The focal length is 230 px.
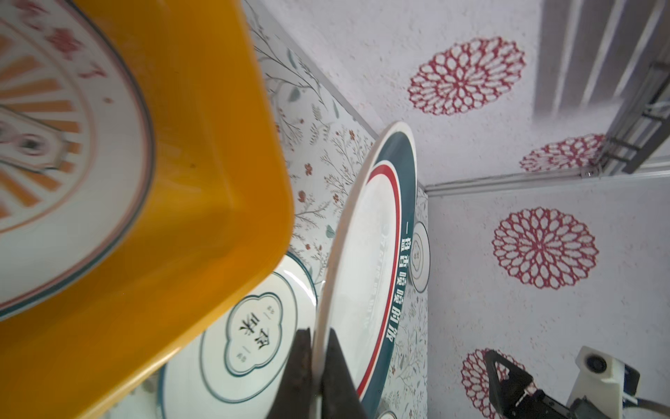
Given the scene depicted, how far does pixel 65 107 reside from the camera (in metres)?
0.126

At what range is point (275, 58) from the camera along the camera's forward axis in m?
0.297

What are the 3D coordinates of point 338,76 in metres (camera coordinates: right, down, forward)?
(0.041, -0.217, 0.414)

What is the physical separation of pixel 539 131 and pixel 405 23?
41.3cm

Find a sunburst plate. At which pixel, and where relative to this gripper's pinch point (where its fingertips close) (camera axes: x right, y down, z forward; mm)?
(54,174), offset (-134, -67, 27)

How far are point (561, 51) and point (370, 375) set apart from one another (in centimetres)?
48.2

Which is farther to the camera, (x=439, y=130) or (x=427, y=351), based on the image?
(x=427, y=351)

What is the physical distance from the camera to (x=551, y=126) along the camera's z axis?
0.485 m

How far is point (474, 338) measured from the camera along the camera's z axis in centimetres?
69.3

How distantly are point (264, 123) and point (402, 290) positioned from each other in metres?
0.185

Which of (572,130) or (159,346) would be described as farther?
(572,130)

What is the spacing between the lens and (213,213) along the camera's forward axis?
0.713 feet

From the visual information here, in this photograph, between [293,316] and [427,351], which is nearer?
[293,316]

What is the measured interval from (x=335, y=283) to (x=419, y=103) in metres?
0.486

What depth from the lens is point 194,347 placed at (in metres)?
0.198

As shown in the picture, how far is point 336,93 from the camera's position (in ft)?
1.313

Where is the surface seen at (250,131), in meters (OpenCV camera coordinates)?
(-0.055, -0.060, 0.197)

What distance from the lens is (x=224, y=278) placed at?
0.176 meters
